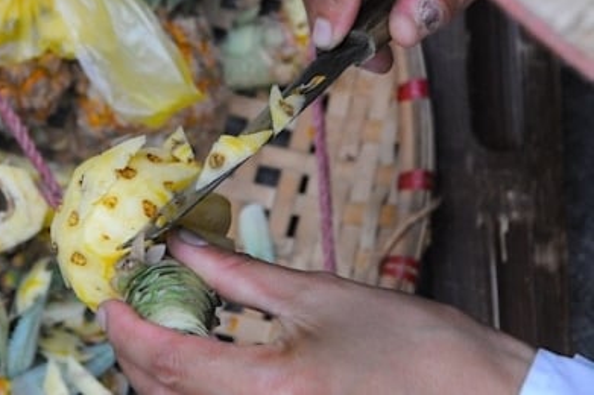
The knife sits 800 mm from the camera.
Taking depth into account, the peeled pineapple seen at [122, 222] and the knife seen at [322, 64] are 118 mm apart.
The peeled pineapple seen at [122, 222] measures 79 mm across.
